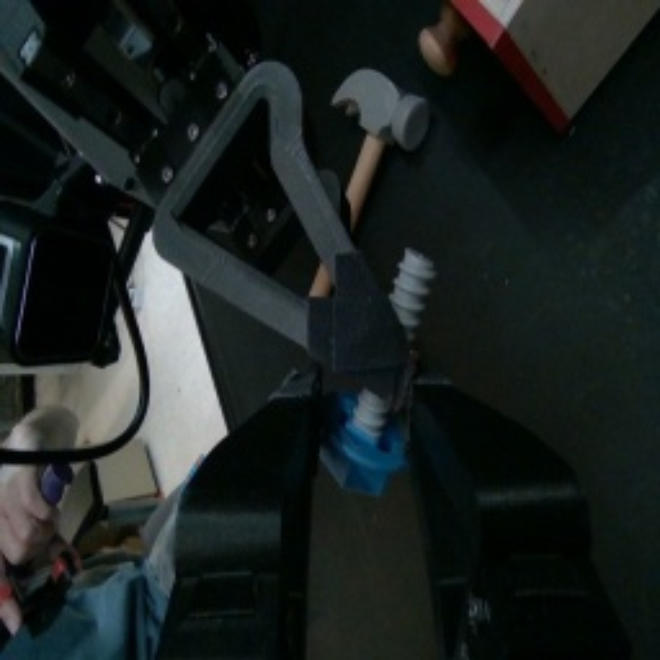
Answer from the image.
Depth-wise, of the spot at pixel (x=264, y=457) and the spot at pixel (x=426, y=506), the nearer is the spot at pixel (x=264, y=457).
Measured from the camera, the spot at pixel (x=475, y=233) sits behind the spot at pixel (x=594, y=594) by 7.7 inches.
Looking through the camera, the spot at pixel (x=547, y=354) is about 8.9 inches away.
